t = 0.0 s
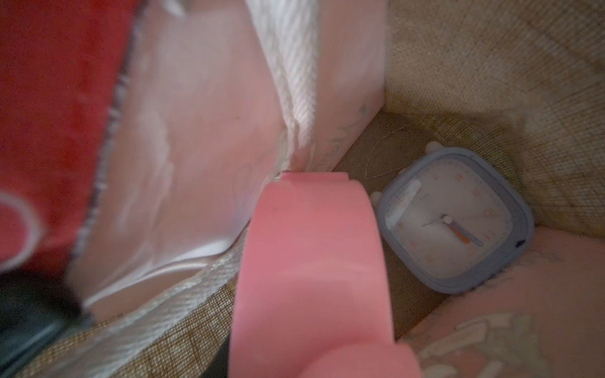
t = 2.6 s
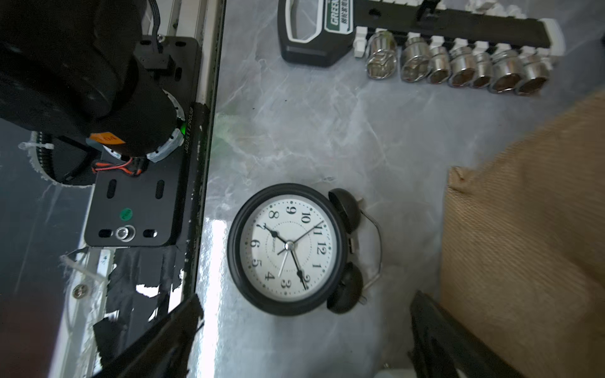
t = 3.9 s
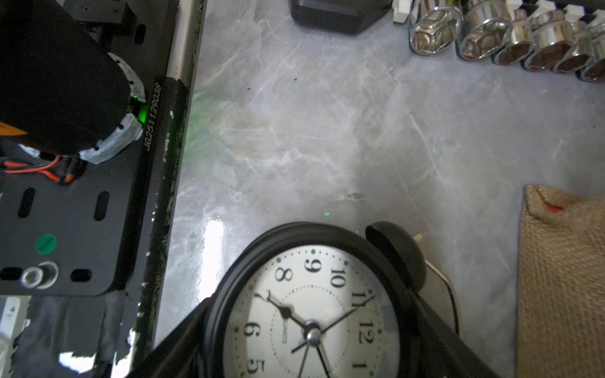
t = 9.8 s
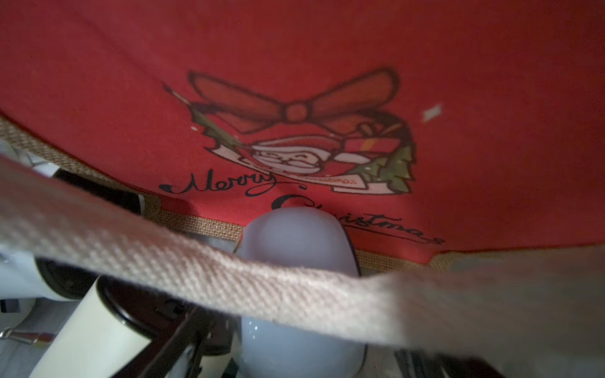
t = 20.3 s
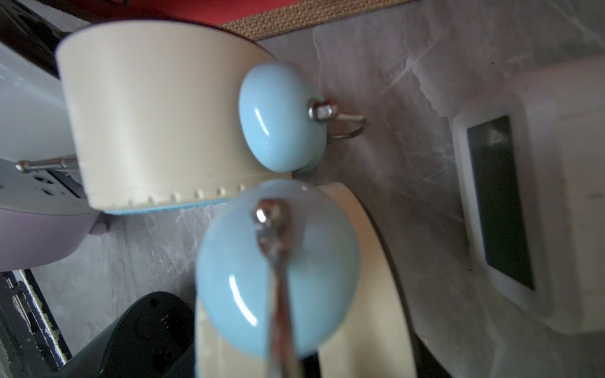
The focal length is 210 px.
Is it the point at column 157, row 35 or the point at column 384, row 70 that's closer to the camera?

The point at column 157, row 35.

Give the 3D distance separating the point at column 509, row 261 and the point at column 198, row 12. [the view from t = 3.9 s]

Around 27.8cm.

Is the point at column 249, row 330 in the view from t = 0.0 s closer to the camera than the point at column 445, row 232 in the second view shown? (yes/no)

Yes.

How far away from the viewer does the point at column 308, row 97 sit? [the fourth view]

Around 6.2cm.

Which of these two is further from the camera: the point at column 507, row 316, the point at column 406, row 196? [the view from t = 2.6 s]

The point at column 406, row 196.

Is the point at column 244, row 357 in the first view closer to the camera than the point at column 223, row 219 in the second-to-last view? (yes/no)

Yes.

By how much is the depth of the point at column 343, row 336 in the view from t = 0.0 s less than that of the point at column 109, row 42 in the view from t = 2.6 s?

4.6cm.

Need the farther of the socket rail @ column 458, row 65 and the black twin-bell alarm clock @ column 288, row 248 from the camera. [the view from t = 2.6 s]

The socket rail.

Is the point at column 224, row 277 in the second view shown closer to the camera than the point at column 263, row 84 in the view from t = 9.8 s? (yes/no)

No.

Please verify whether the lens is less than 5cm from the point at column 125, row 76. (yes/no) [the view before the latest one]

No.

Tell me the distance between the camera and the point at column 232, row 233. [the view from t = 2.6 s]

Around 14.6cm.

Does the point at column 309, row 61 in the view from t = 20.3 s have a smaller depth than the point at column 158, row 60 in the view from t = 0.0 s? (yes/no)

No.

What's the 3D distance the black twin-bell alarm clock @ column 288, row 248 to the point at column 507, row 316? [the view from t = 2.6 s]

Around 14.5cm.

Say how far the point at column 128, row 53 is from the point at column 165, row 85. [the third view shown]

Around 2.9cm.

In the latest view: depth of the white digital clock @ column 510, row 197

Around 8.2cm.

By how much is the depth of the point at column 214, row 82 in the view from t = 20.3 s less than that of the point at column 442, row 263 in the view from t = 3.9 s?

6.9cm.

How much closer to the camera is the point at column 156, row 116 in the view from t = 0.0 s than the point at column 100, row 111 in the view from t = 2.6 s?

6.7cm.

